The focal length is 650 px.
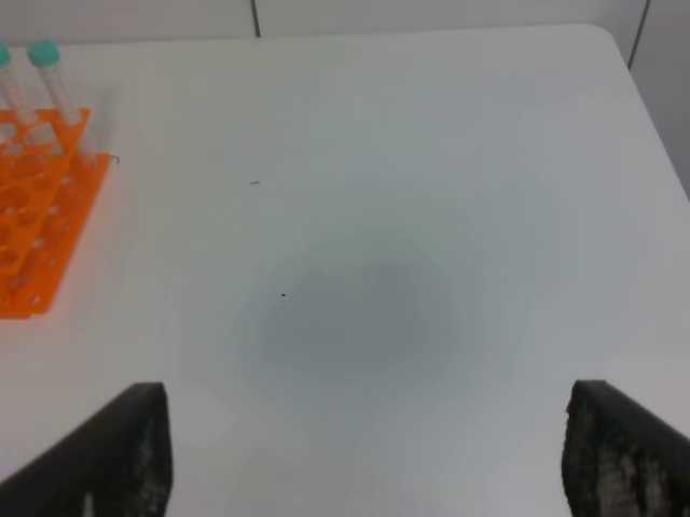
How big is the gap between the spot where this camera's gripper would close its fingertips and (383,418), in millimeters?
291

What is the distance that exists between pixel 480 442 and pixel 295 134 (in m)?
0.323

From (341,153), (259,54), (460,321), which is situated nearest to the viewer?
(460,321)

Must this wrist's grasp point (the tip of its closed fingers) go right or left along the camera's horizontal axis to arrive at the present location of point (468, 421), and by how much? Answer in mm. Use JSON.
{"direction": "right", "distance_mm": 72}

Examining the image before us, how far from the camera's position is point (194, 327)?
45.3 cm

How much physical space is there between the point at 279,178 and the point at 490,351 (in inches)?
9.16

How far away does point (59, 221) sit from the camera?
0.494 metres

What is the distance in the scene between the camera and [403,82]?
63.1cm

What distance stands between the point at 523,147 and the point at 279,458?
33.7 centimetres

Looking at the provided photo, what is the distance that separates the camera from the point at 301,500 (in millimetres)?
372

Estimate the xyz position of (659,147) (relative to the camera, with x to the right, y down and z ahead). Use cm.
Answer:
(26.7, -9.7, 55.4)

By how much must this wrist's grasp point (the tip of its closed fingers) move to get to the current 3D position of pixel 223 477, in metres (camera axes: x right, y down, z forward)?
(-0.074, 0.095, 0.263)

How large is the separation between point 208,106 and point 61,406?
1.047 feet

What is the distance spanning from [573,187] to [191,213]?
12.15 inches

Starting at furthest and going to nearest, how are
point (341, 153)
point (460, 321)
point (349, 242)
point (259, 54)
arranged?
point (259, 54)
point (341, 153)
point (349, 242)
point (460, 321)

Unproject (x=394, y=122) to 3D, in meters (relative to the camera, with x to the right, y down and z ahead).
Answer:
(0.047, -0.128, 0.593)

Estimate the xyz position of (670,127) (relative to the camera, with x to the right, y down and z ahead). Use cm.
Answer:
(38.4, -15.9, 77.1)

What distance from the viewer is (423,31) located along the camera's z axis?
689 mm

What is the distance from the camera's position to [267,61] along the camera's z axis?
664 millimetres

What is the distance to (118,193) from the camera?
54.7cm

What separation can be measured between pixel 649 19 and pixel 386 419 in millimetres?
525

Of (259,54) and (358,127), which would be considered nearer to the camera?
(358,127)

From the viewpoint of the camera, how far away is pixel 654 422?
100 mm

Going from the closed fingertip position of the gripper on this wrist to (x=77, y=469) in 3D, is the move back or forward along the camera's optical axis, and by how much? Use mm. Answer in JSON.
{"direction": "back", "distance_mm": 33}

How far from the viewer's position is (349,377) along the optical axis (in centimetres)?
42.2

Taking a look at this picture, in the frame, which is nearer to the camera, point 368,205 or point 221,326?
point 221,326

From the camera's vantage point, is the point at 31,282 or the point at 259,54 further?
the point at 259,54
